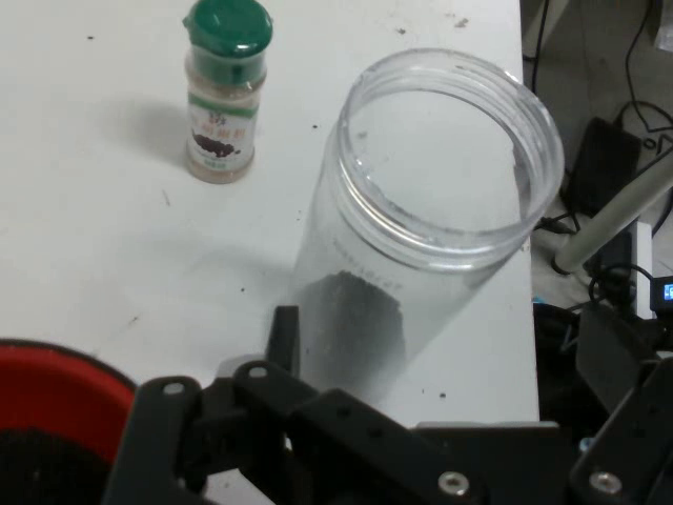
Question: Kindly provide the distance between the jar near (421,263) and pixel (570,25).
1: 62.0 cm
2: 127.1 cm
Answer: 2: 127.1 cm

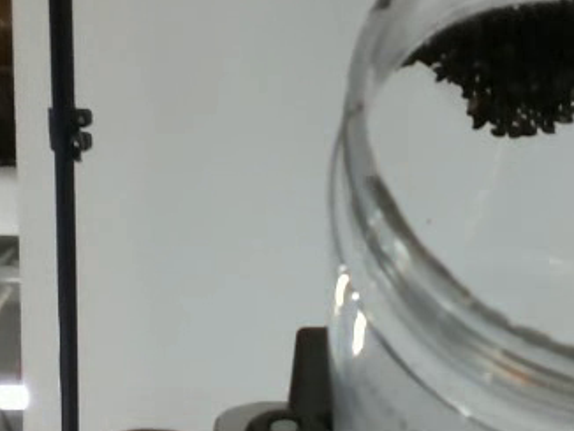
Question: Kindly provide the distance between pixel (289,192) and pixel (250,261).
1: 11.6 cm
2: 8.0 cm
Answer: 2: 8.0 cm

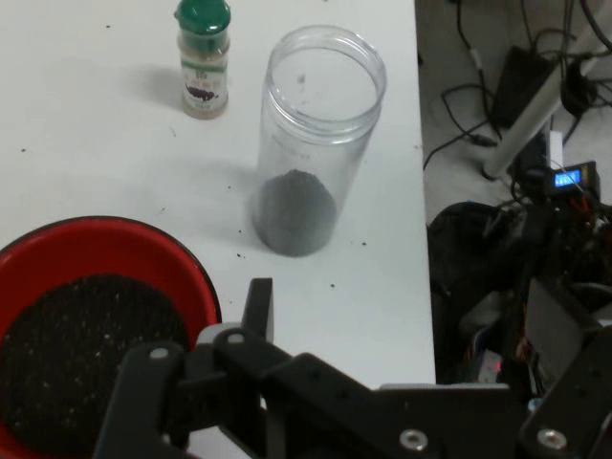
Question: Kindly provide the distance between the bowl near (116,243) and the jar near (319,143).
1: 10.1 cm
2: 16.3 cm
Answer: 2: 16.3 cm

